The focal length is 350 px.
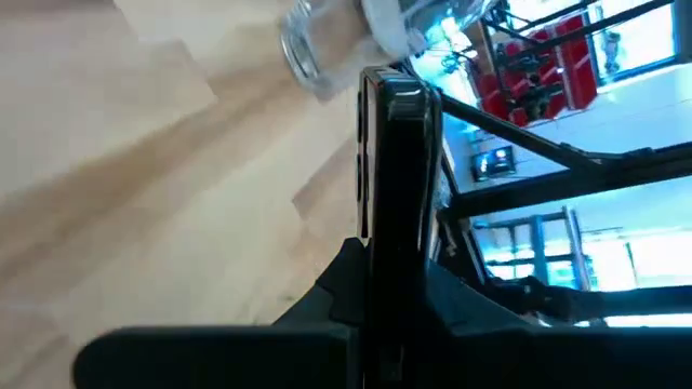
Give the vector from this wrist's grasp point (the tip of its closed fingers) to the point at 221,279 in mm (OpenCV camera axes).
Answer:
(-91, 33, 112)

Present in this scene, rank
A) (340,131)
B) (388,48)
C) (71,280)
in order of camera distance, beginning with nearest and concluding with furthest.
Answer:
(71,280)
(388,48)
(340,131)

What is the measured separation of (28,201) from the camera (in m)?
0.150

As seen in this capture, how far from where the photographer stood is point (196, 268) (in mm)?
209

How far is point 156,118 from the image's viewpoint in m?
0.208

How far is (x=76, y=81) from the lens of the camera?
176mm

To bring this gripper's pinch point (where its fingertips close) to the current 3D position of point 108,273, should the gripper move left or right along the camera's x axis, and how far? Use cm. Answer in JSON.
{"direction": "left", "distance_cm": 12.8}

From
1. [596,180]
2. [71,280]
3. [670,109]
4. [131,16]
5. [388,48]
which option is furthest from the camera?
[670,109]

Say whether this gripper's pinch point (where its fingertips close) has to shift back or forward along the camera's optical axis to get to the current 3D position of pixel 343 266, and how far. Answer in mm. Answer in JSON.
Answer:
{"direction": "back", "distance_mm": 26}

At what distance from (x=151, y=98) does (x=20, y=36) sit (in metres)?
0.060

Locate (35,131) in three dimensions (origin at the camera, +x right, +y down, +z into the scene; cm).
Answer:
(-14.2, -3.0, 15.7)

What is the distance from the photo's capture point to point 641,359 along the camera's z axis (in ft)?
0.117

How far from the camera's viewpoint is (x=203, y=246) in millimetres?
217

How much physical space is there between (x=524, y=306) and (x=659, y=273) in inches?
161.37

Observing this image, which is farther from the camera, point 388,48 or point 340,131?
point 340,131

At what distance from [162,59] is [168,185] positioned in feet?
0.269

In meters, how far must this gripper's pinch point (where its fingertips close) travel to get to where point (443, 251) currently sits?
0.591

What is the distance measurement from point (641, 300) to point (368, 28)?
691 millimetres

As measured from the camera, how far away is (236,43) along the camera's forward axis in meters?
0.279

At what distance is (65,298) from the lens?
0.503 feet

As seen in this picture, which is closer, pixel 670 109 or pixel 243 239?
pixel 243 239

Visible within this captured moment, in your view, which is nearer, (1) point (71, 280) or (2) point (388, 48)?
(1) point (71, 280)

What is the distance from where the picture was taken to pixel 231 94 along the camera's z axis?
26.4 centimetres

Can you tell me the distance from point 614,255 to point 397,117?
4.578 m

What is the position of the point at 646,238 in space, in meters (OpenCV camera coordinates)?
(3.067, 0.420, 3.573)

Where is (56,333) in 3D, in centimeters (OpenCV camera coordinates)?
(-12.5, 5.8, 14.9)

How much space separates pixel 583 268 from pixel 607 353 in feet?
14.251
